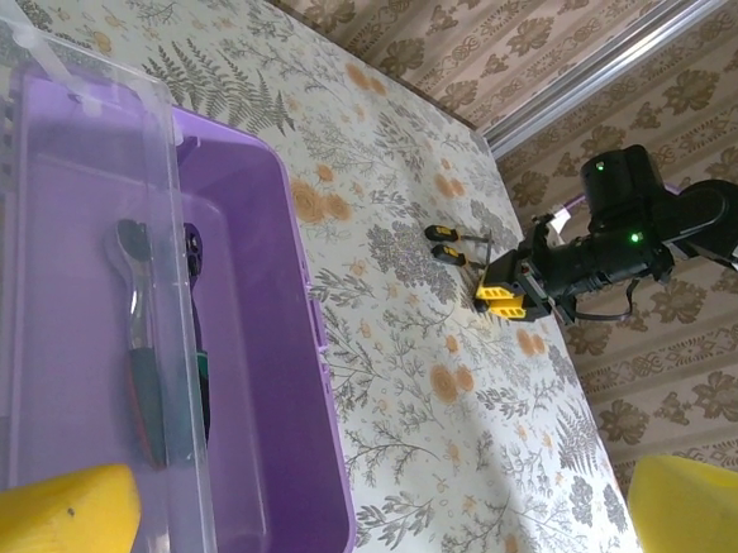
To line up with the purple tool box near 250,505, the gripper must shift left.
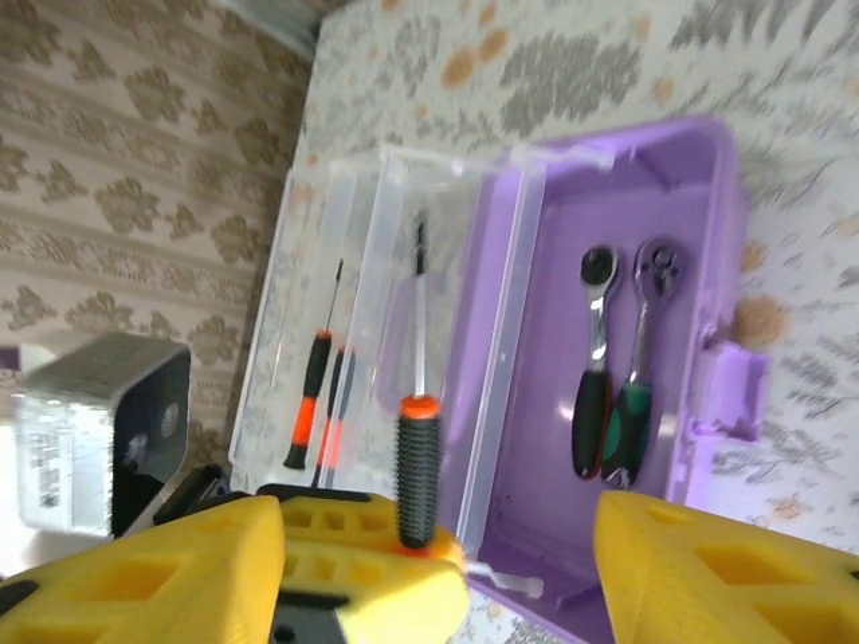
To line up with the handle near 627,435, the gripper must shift right.
